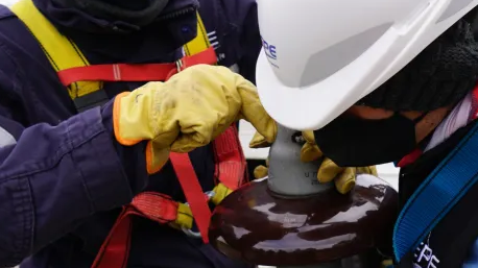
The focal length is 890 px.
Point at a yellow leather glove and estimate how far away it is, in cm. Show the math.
Location: (188, 112)
Edge pixels: (114, 126), (257, 98)
Size in pixels = √((257 - 114)² + (126 - 98)²) = 146 px
Actual size ≈ 19.2 cm
Depth = focal length × actual size / size in pixels = 890 × 19.2 / 146 = 117.0 cm
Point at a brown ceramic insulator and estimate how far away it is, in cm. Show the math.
Location: (304, 224)
Edge pixels: (209, 232), (397, 215)
Size in pixels = √((397 - 209)² + (232 - 215)²) = 189 px
Actual size ≈ 24.0 cm
Depth = focal length × actual size / size in pixels = 890 × 24.0 / 189 = 113.0 cm
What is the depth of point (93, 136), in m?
1.15
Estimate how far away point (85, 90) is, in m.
1.40
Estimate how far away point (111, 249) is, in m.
1.35
